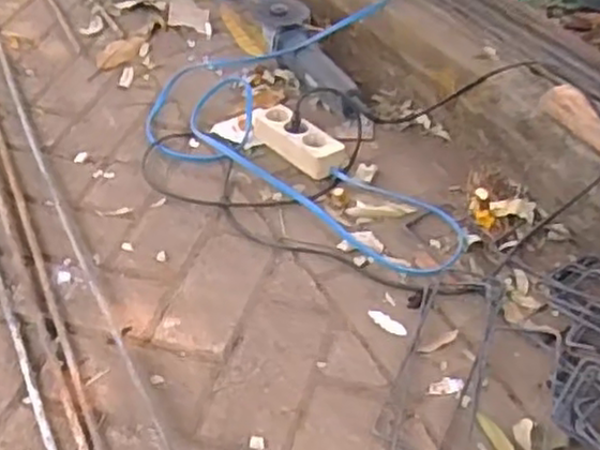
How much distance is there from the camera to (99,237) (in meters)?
1.01

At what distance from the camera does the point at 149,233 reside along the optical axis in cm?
101.9

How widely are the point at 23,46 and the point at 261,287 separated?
2.422 ft

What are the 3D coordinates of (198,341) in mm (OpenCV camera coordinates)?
(-117, 135, 885)

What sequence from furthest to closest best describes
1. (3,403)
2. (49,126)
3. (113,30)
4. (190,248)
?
(113,30) > (49,126) > (190,248) > (3,403)

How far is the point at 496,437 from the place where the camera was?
2.521 feet

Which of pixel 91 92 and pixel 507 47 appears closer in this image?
pixel 507 47

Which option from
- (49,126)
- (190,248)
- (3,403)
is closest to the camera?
(3,403)

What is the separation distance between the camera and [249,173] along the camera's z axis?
108.2 cm

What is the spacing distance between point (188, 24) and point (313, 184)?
1.612ft

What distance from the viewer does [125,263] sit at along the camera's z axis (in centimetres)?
97.6

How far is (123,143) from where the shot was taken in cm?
115.9

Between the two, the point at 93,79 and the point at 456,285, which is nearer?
the point at 456,285

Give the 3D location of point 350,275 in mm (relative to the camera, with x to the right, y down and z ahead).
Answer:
(63, 63, 951)

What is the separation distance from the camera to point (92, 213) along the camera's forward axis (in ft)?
3.45

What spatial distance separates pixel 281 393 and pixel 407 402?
0.14 metres

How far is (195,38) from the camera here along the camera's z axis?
1.35 metres

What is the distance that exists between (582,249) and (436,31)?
388 millimetres

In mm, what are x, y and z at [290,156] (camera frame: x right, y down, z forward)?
(-13, -96, 1076)

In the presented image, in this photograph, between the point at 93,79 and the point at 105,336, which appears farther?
the point at 93,79

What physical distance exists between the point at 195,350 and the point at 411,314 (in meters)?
0.25

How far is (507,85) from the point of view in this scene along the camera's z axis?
3.327 ft

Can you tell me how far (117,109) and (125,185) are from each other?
18.8 centimetres
